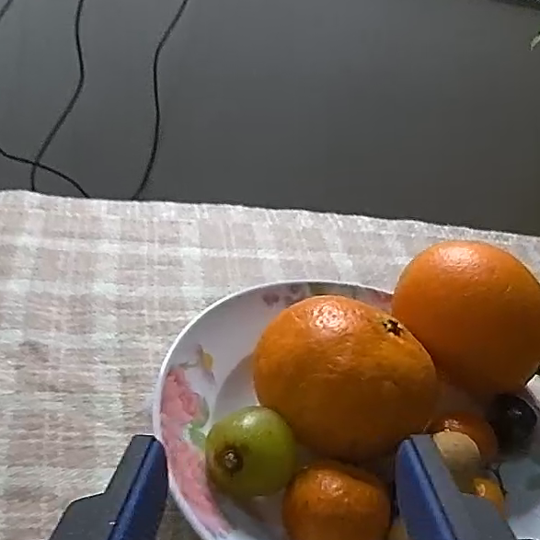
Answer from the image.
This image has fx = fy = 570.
**Question:** Taking horizontal pixel position as a number rising toward the right, does the dark fruit at (511,415) score lower than the green fruit at (249,448)?
**Answer:** No

**Question:** To drag a cursor across this photo from the green fruit at (249,448) to the dark fruit at (511,415), which way would you move the mouse, left or right?
**Answer:** Right

